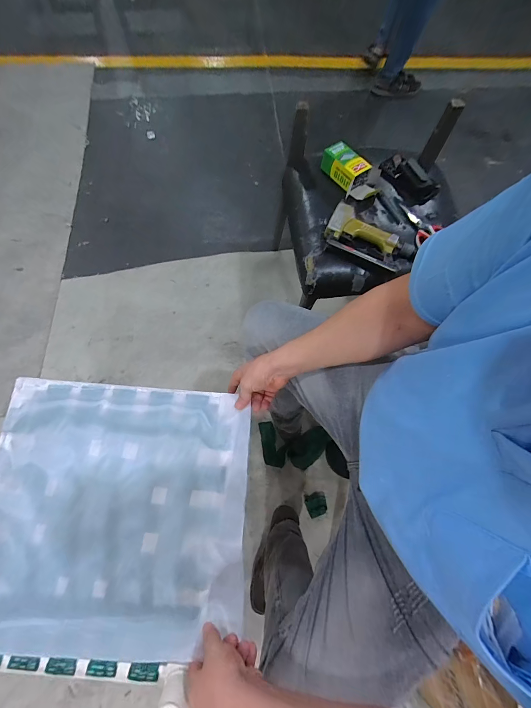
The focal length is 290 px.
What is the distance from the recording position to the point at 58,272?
1.216m

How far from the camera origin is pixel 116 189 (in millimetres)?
1311

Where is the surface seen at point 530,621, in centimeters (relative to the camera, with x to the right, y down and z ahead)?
(17.3, 17.5, 18.9)

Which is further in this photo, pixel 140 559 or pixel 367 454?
pixel 140 559

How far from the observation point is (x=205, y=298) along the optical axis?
1.178 metres

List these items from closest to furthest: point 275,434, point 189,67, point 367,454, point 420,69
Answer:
point 367,454 < point 275,434 < point 420,69 < point 189,67

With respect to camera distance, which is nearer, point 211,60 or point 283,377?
point 283,377

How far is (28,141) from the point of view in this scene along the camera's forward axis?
1479 mm

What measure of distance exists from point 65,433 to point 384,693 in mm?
639

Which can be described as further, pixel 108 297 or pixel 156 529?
pixel 108 297

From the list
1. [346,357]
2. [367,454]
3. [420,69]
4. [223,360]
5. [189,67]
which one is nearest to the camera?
[367,454]

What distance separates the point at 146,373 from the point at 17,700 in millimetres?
842

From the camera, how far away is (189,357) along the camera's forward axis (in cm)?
107.9

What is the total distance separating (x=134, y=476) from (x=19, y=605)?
24.6cm

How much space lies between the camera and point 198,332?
3.709ft

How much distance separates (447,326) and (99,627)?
0.660 metres

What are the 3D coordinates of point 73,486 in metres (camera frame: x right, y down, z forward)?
(-0.362, 0.249, 0.546)

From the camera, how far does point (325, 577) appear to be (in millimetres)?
451

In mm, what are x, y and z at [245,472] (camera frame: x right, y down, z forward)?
(-38, 221, 540)

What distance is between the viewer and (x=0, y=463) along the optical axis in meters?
0.547

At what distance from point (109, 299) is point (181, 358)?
407mm

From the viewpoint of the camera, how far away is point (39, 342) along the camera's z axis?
42.39 inches

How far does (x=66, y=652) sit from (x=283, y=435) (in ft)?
2.178
